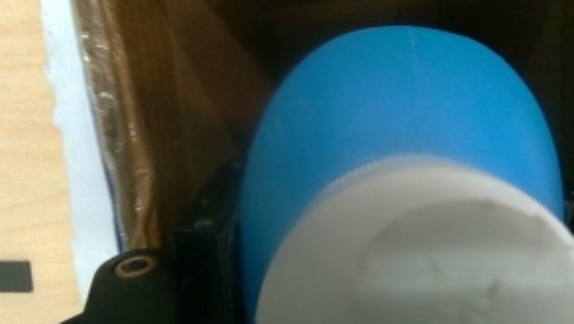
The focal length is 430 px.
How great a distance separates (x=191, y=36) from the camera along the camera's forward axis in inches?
4.60

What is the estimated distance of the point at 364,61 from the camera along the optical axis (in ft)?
0.25

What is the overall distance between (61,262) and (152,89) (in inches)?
9.80

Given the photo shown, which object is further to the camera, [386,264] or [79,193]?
[79,193]

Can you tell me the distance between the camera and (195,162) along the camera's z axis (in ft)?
0.31

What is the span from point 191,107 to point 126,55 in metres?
0.03

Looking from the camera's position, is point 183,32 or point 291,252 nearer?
point 291,252

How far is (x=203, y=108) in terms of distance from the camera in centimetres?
10.1

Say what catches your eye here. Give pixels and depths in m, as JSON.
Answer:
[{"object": "brown inner walls", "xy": [166, 97], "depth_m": 0.099}]

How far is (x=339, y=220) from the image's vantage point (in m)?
0.06

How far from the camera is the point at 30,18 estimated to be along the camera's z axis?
0.895ft

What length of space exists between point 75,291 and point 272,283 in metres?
0.28

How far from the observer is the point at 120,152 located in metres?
0.08

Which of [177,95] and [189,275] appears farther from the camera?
[177,95]

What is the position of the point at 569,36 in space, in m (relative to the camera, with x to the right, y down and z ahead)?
(0.064, -0.028, 0.088)

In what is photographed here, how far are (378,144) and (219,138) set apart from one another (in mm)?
56

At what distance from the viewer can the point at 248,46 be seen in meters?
0.17

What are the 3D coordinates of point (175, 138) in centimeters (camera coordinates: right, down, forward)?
(-2.5, -0.5, 10.0)
